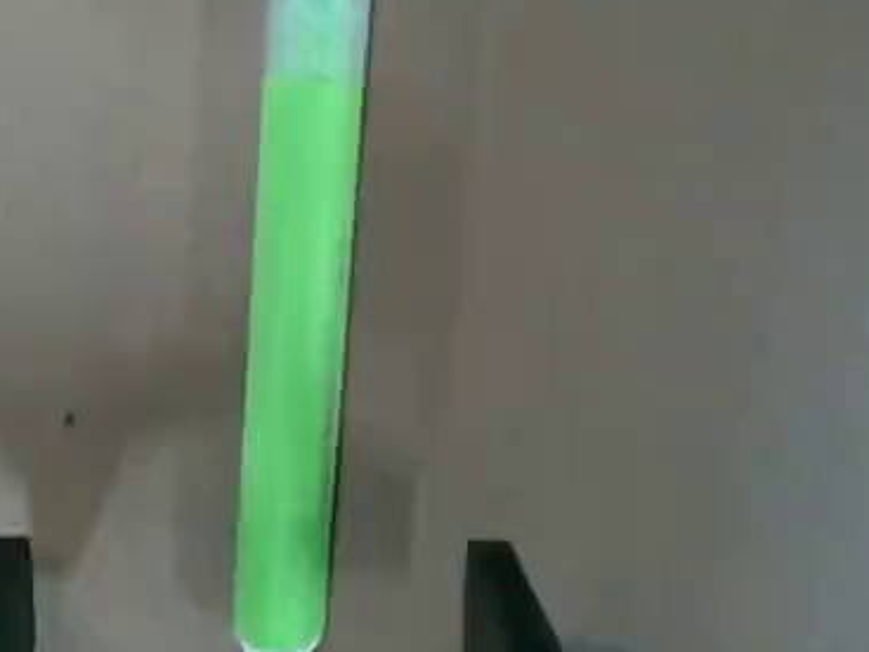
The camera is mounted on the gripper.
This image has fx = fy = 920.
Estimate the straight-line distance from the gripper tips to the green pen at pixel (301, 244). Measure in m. 0.056 m.
